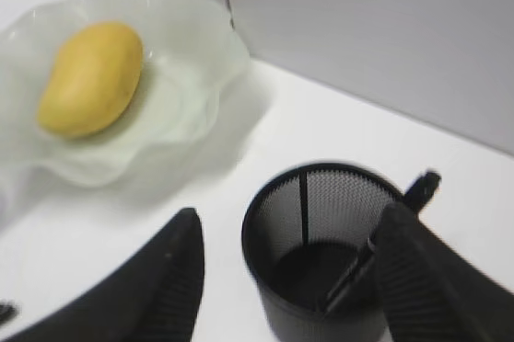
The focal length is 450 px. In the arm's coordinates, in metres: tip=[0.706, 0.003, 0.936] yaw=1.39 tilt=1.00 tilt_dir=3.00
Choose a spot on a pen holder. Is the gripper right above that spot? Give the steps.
Pen holder: at (309, 220)
Spot straight below the gripper: (302, 319)
Error right in the picture ≈ 0.005 m
Error up in the picture ≈ 0.067 m
Picture right, in the arm's axes = (cos(yaw), sin(yaw)) = (cos(1.39), sin(1.39)) = (0.180, 0.984)
Picture up, in the arm's axes = (-sin(yaw), cos(yaw)) = (-0.984, 0.180)
Move = error right · picture right + error up · picture up = 0.005 · (0.180, 0.984) + 0.067 · (-0.984, 0.180) = (-0.065, 0.017) m
Target = tip + move = (0.706, 0.003) + (-0.065, 0.017) = (0.641, 0.020) m
Length of the move = √((-0.065)² + 0.017²) = 0.067 m
Lined up (within 0.02 m)? 0.067 ≥ 0.02, so no
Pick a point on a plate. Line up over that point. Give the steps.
Plate: at (195, 53)
Spot straight below the gripper: (302, 319)
Error right in the picture ≈ -0.087 m
Error up in the picture ≈ 0.234 m
Picture right, in the arm's axes = (cos(yaw), sin(yaw)) = (cos(1.39), sin(1.39)) = (0.180, 0.984)
Picture up, in the arm's axes = (-sin(yaw), cos(yaw)) = (-0.984, 0.180)
Move = error right · picture right + error up · picture up = -0.087 · (0.180, 0.984) + 0.234 · (-0.984, 0.180) = (-0.246, -0.043) m
Target = tip + move = (0.706, 0.003) + (-0.246, -0.043) = (0.460, -0.040) m
Length of the move = √((-0.246)² + (-0.043)²) = 0.250 m
Lined up to begin with (within 0.02 m)? 0.250 ≥ 0.02, so no
